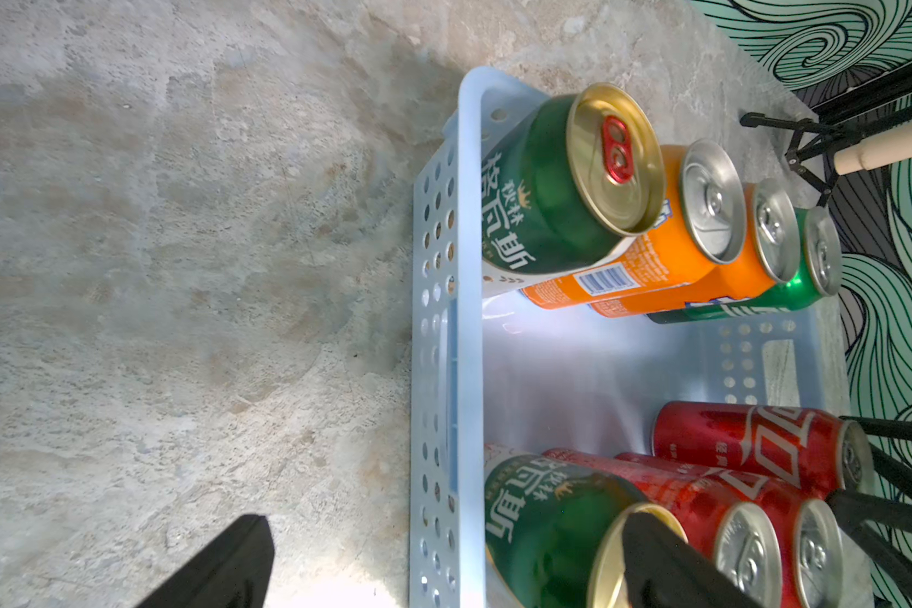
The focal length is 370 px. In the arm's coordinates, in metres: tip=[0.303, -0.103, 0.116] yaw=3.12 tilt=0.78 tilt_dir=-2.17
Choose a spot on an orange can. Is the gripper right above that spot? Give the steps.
Orange can: pixel (694, 238)
Spot straight below the gripper: (345, 460)
Error right in the image ~ 0.118 m
Error up in the image ~ 0.094 m
Image right, in the arm's axes = (cos(yaw), sin(yaw)) = (cos(3.12), sin(3.12)) = (-1.000, 0.022)
Image up, in the arm's axes = (-sin(yaw), cos(yaw)) = (-0.022, -1.000)
Move = error right * image right + error up * image up = 0.118 * (-1.000, 0.022) + 0.094 * (-0.022, -1.000) = (-0.120, -0.091) m
Goal = tip + move = (0.303, -0.103) + (-0.120, -0.091) = (0.183, -0.194) m
Length of the move = sqrt((-0.120)**2 + (-0.091)**2) = 0.151 m
Lined up (within 0.02 m)? 0.151 >= 0.02, so no
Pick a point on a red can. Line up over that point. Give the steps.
Red can: pixel (800, 446)
Spot straight below the gripper: (345, 460)
Error right in the image ~ 0.256 m
Error up in the image ~ 0.001 m
Image right, in the arm's axes = (cos(yaw), sin(yaw)) = (cos(3.12), sin(3.12)) = (-1.000, 0.022)
Image up, in the arm's axes = (-sin(yaw), cos(yaw)) = (-0.022, -1.000)
Move = error right * image right + error up * image up = 0.256 * (-1.000, 0.022) + 0.001 * (-0.022, -1.000) = (-0.256, 0.005) m
Goal = tip + move = (0.303, -0.103) + (-0.256, 0.005) = (0.047, -0.098) m
Length of the move = sqrt((-0.256)**2 + 0.005**2) = 0.256 m
Lined up before moving (within 0.02 m)? 0.256 >= 0.02, so no
